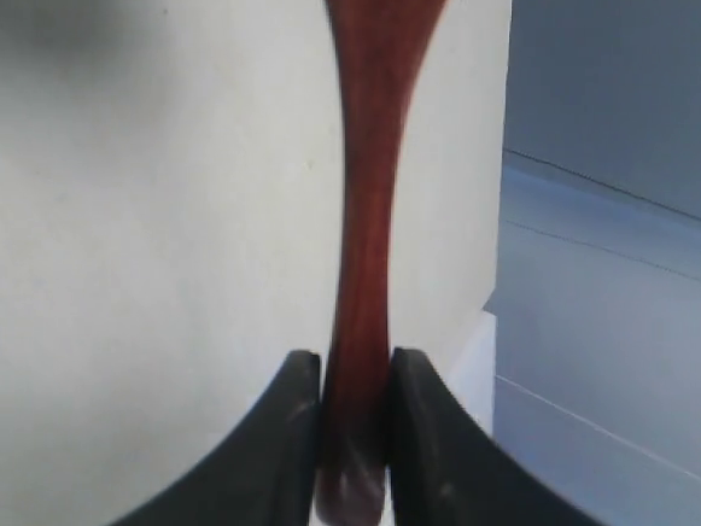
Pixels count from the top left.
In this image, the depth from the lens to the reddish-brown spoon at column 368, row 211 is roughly 9.6 centimeters.
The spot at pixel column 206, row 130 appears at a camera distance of 22.8 centimeters.
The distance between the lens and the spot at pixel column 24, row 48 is 16.2 centimeters.
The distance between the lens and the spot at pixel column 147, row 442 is 27.0 centimeters.
